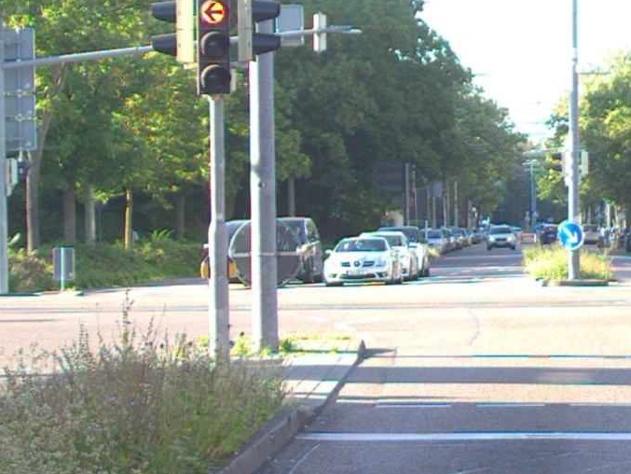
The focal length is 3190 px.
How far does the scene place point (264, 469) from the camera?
17.4 meters

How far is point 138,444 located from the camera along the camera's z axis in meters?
15.3

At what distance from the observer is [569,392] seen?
81.8ft

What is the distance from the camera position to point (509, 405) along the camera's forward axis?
76.8ft

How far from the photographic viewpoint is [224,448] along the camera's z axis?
17295mm

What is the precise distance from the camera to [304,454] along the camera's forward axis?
62.7ft

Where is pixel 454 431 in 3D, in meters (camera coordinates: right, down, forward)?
(0.93, 1.29, 21.39)

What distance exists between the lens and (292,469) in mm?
18368

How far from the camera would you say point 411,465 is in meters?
18.6

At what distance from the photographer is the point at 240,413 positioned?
17.5 m
